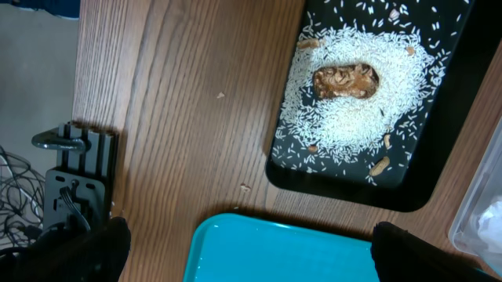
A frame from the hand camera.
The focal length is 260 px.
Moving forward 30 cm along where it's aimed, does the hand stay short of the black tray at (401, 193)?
No
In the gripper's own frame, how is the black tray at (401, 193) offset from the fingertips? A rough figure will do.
18 cm right, 12 cm down, 18 cm forward
